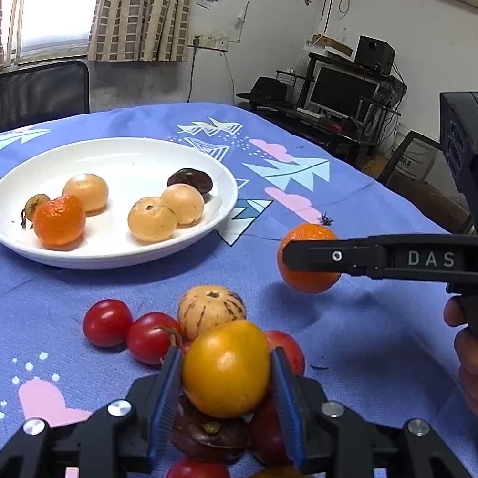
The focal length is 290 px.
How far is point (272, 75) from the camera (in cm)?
148.4
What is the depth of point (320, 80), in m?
1.458
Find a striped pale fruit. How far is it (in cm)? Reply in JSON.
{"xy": [205, 308], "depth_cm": 16.4}
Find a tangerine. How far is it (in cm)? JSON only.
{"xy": [59, 220], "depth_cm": 19.5}
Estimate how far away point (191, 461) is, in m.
0.110
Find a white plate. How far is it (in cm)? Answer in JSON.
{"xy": [136, 168], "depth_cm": 34.1}
